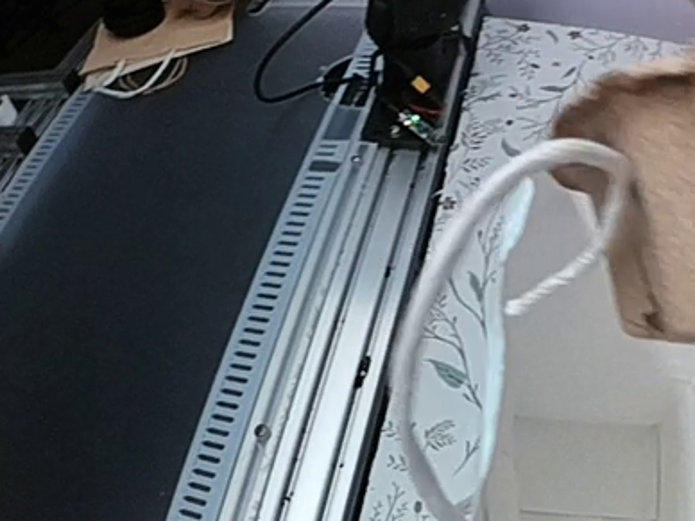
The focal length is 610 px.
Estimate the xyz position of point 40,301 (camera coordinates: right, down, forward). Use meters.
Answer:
(-0.304, 0.037, 0.553)

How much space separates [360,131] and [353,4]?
0.267 metres

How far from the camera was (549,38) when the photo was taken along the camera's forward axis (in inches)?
26.46

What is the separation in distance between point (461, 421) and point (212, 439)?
7.37 inches

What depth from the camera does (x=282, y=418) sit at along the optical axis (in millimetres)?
445

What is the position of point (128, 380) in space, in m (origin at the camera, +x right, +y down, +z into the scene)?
(-0.185, 0.098, 0.485)

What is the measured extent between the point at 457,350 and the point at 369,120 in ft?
0.901

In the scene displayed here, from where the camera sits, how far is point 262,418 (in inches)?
17.62

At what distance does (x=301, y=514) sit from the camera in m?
0.398

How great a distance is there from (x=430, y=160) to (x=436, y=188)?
3.6 centimetres

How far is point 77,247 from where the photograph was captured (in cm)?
58.5

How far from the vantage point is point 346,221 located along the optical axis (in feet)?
1.791

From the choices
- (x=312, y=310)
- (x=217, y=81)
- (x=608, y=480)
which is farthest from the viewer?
(x=217, y=81)

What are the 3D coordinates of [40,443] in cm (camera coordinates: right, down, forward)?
(-26.5, 15.0, 46.2)

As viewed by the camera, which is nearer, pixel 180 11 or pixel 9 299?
pixel 9 299

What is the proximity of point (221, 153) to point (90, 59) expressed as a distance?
0.326m

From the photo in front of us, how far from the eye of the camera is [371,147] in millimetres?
595

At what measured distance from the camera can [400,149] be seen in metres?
0.590

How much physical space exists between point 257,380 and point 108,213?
0.267 meters

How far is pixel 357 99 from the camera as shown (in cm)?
64.4

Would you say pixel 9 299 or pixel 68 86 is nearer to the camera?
pixel 9 299

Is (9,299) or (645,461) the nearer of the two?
(645,461)

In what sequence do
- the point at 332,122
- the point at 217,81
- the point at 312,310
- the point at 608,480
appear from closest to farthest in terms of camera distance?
1. the point at 608,480
2. the point at 312,310
3. the point at 332,122
4. the point at 217,81
